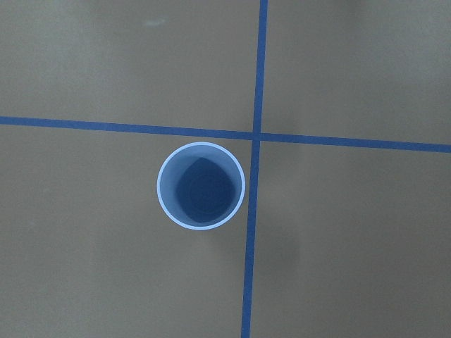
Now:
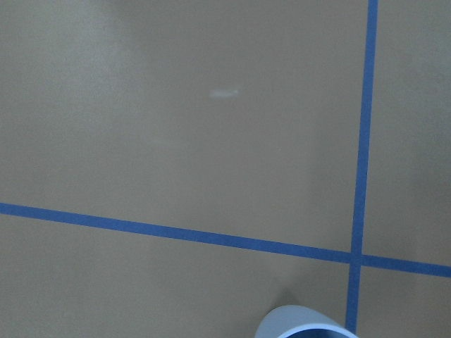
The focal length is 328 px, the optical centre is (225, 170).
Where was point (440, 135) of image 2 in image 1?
[318, 43]
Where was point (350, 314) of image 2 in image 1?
[253, 175]
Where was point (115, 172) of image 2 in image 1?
[75, 87]
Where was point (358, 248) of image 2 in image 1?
[258, 129]
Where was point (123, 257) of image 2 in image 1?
[85, 147]
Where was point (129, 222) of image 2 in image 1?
[88, 122]
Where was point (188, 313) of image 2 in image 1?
[136, 182]
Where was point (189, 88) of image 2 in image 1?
[127, 20]
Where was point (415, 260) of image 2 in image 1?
[300, 134]
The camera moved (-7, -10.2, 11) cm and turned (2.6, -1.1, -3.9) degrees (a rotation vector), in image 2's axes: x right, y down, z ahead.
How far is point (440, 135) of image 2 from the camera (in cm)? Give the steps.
Match in image 1: (318, 43)
Lens distortion: small
Corrected for the turn = (318, 43) rotated by (-2.6, 1.1, 3.9) degrees = (331, 66)
Parallax in x = 331 − 440 = -109 px
Pixels from centre = 331 − 225 = 106 px
Depth = (focal length × move right − pixels from centre × move ahead) ÷ parallax = (328 × (-7) − 106 × 11) ÷ (-109) = (-2296 − 1166) ÷ (-109) = -3462 ÷ (-109) = 31.8 cm
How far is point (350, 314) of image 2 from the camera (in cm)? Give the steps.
Match in image 1: (253, 175)
Lens distortion: small
Corrected for the turn = (253, 175) rotated by (-2.6, 1.1, 3.9) degrees = (258, 192)
Parallax in y = 192 − 314 = -122 px
Pixels from centre = 192 − 170 = 22 px
Depth = (focal length × move down − pixels from centre × move ahead) ÷ parallax = (328 × (-10.2) − 22 × 11) ÷ (-122) = (-3345.6 − 242) ÷ (-122) = -3587.6 ÷ (-122) = 29.4 cm
